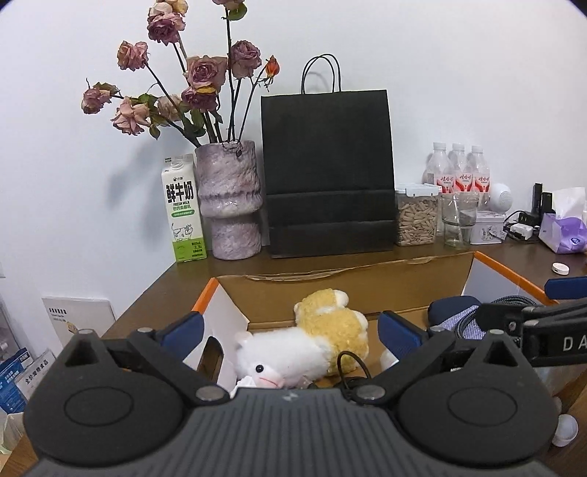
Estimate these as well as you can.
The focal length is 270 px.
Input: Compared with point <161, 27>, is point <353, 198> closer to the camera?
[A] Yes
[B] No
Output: [B] No
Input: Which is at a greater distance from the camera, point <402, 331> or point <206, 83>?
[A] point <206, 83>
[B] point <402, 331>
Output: [A] point <206, 83>
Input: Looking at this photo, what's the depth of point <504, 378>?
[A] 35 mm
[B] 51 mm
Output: [B] 51 mm
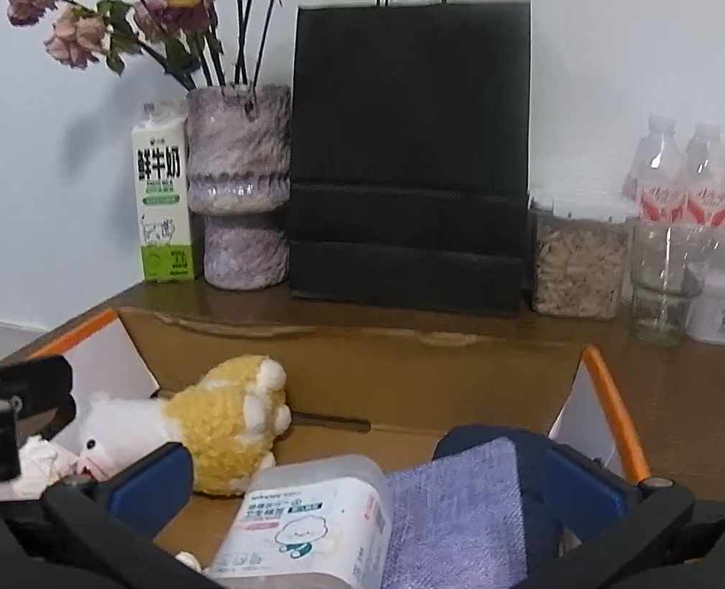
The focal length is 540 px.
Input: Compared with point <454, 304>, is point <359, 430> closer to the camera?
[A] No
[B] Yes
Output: [B] Yes
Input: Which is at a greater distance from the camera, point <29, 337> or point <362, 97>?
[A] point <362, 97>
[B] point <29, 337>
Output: [B] point <29, 337>
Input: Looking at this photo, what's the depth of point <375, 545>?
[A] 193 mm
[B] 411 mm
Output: [A] 193 mm
